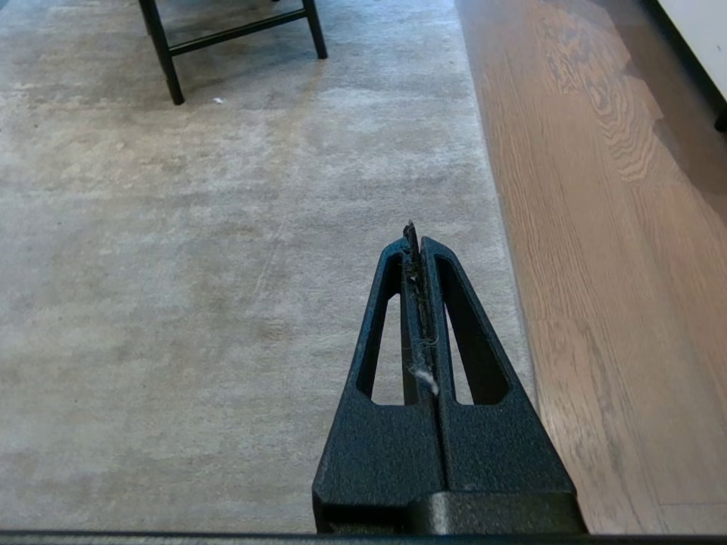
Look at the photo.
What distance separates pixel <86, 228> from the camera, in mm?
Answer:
approx. 1036 mm
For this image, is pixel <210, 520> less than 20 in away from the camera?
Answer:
no
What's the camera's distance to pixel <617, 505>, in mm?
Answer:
approx. 672 mm
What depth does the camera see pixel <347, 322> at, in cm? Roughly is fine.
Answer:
approx. 86 cm
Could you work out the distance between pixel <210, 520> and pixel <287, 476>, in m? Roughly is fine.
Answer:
approx. 0.12 m
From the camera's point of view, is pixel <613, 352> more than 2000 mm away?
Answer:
no
